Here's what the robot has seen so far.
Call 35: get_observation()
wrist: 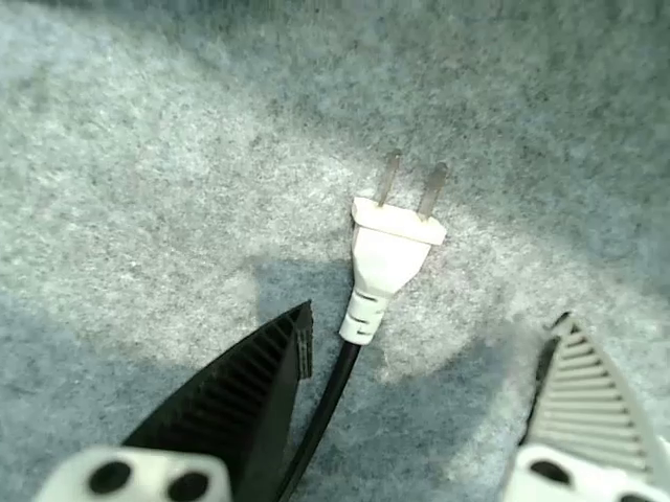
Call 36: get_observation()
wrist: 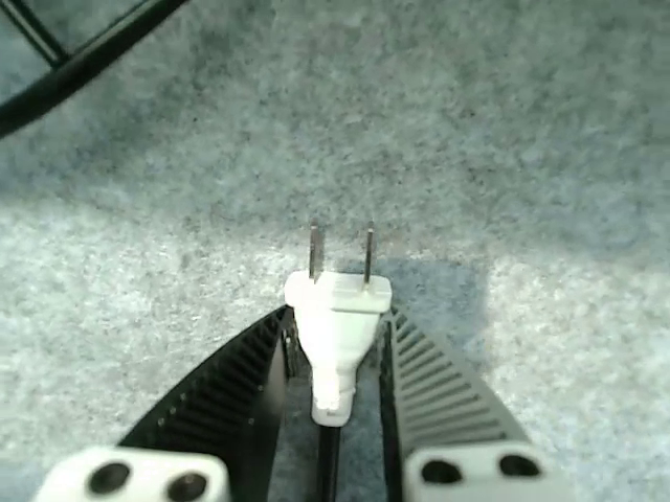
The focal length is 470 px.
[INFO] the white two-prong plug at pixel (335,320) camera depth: 10.8 centimetres
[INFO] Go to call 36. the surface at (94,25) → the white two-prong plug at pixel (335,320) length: 7.7 centimetres
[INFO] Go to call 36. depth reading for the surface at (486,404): 8.8 centimetres
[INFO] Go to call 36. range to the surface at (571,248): 11.0 centimetres
